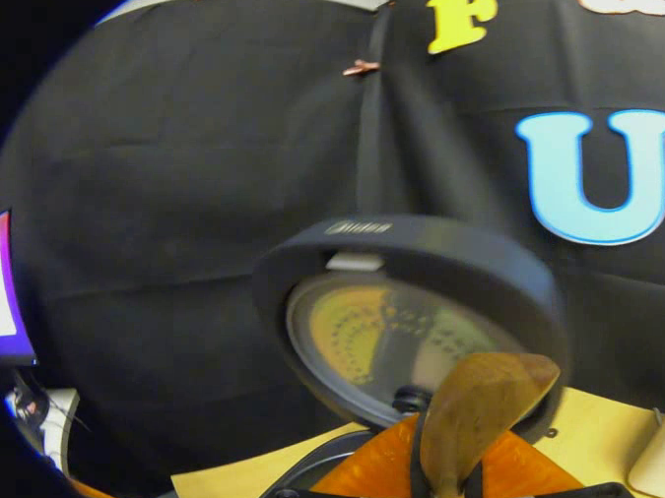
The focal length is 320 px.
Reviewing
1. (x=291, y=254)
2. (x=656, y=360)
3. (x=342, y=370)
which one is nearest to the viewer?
(x=291, y=254)

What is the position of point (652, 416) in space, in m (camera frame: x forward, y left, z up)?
(0.283, -0.584, -0.379)

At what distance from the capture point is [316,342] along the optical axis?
0.877ft

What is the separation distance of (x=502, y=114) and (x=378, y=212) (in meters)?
0.411

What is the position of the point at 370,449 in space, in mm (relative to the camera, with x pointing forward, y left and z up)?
(94, -7, -82)

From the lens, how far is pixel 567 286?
496 millimetres

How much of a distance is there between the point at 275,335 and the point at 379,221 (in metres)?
0.151

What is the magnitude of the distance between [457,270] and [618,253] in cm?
54.7

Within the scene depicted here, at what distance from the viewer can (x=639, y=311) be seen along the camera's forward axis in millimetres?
383

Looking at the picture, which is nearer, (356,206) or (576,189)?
(576,189)

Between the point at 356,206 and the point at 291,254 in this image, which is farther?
the point at 356,206

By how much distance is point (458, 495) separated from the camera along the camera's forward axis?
0.063 metres

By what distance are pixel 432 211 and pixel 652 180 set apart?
0.492 m

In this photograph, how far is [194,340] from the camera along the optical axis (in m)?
0.941

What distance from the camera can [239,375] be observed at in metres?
1.034

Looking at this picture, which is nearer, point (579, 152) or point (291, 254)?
point (291, 254)

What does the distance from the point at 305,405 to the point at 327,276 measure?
1.213m

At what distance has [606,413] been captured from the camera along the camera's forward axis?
0.369 metres

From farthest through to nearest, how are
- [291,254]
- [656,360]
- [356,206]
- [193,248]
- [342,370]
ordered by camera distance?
[193,248] > [356,206] > [656,360] > [342,370] > [291,254]

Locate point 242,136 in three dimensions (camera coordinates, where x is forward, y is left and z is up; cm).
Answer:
(106.9, 36.0, 45.8)

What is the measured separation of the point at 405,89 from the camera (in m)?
0.749

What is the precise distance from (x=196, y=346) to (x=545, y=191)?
43.20 inches

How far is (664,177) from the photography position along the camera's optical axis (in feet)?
1.059
